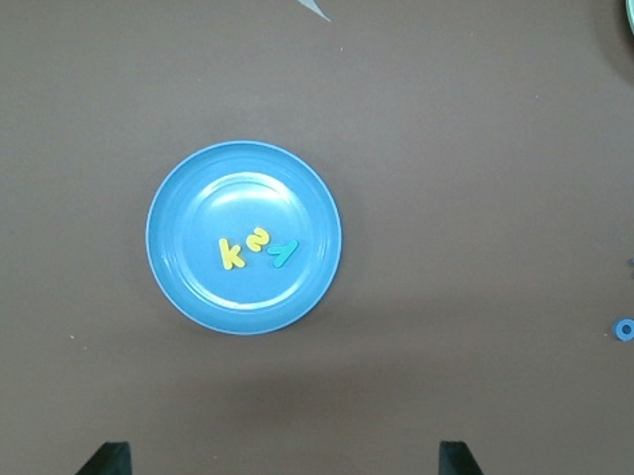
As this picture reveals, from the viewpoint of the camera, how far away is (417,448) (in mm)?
573

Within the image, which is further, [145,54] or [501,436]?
[501,436]

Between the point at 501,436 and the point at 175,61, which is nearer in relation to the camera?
the point at 175,61

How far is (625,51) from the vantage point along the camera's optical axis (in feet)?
1.84

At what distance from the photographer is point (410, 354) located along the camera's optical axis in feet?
1.86

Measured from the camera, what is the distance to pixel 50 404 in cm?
55.3

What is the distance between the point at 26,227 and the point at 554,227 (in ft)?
1.85

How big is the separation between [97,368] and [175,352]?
85 mm

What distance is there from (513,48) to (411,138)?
144 millimetres

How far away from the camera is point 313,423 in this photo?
566 millimetres

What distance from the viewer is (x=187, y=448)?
562 millimetres

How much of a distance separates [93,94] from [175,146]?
98 mm

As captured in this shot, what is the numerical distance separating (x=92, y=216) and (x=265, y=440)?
0.998 feet

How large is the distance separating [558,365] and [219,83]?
0.48m

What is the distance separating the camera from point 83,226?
0.54m

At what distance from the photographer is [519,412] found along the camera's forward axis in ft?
1.89

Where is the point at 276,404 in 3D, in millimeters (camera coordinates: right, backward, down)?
(-45, -563, 183)

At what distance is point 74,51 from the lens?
534mm

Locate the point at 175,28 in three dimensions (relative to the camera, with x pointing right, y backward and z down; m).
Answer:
(-0.145, -0.538, -0.213)

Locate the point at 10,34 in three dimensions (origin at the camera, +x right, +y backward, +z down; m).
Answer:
(-0.310, -0.530, -0.205)
